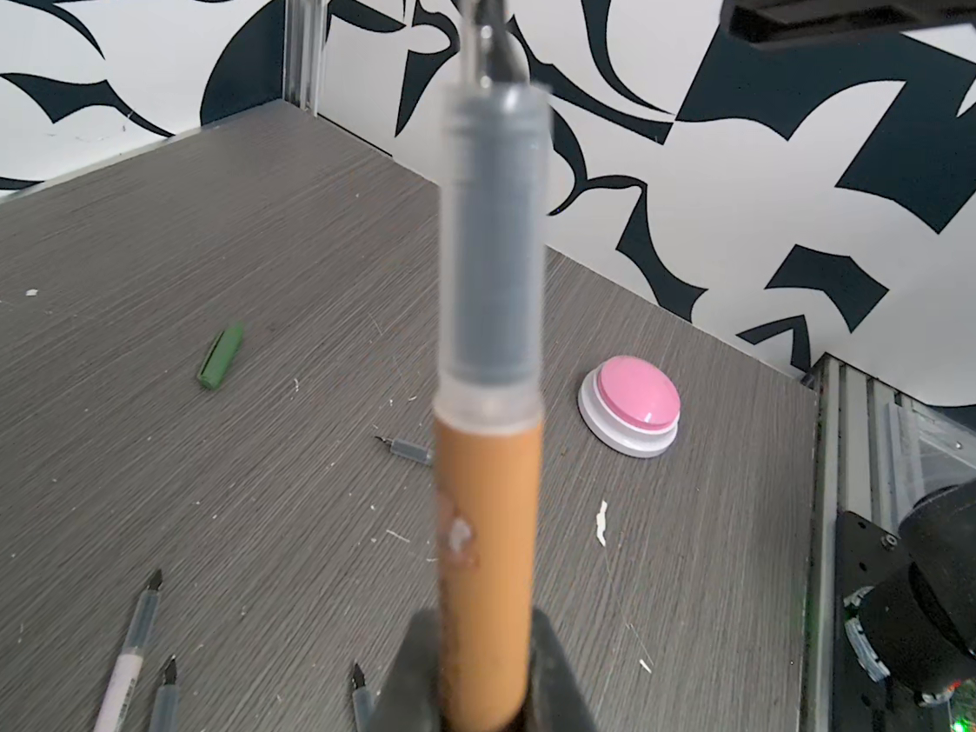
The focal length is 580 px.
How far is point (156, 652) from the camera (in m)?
0.30
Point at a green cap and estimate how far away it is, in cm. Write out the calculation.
Location: (222, 356)
Opposite edges: (204, 389), (236, 324)
Apparent span = √((236 - 204)² + (389 - 324)²) = 72 px
Actual span ≈ 5.6 cm
Depth = focal length · actual span / apparent span = 580 · 5.6 / 72 = 45.1 cm
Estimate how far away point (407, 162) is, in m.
0.79
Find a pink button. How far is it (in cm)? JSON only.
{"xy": [628, 403], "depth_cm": 47.5}
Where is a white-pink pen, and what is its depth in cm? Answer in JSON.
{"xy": [111, 727], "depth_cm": 27.1}
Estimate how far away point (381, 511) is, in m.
0.39
